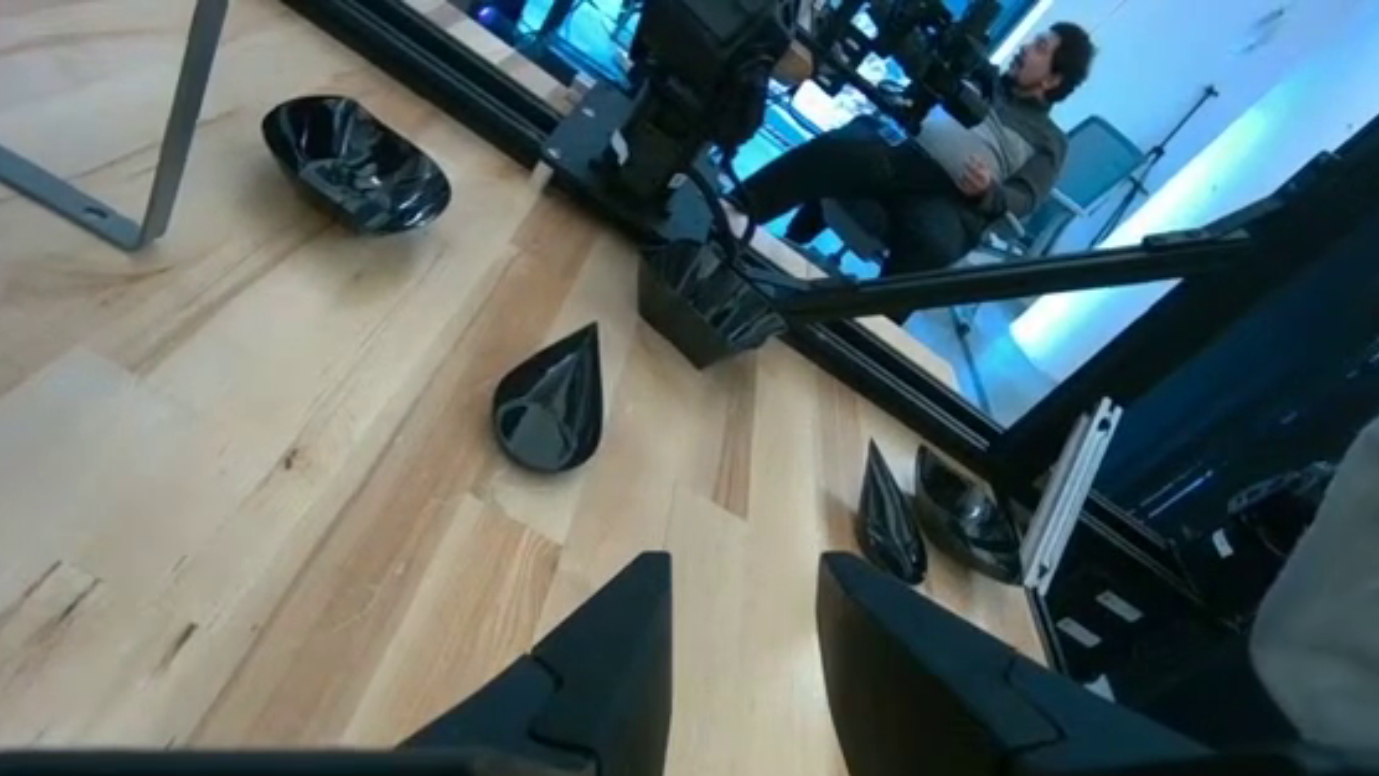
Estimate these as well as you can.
Q1. Does the right half of the photo contain more or less of the glossy black leaf-shaped mini plate located at (370,177) than the left half?
A1. Less

Q2. Scanning sideways across the image, starting from which edge, left or right, would the glossy black leaf-shaped mini plate located at (370,177) turn up later?
A2. Right

